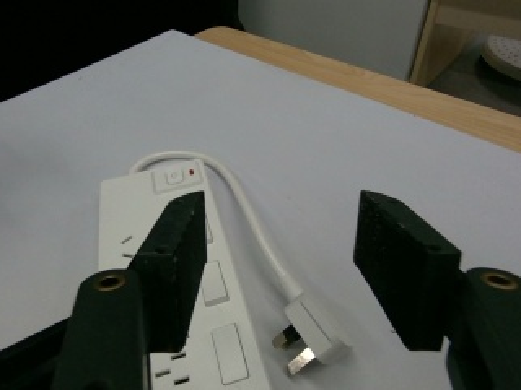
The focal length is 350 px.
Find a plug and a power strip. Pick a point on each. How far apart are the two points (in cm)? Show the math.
Plug: at (313, 329), depth ≈ 18.0 cm
Power strip: at (217, 363), depth ≈ 17.8 cm
Offset across the image ≈ 5.2 cm
Depth offset = 18.0 − 17.8 = 0.2 cm
Distance = √(offset across the image² + depth offset²) = √(5.2² + 0.2²) = 5.2 cm
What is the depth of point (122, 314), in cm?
6.0
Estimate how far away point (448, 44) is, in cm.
149.7
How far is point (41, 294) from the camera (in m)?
0.24
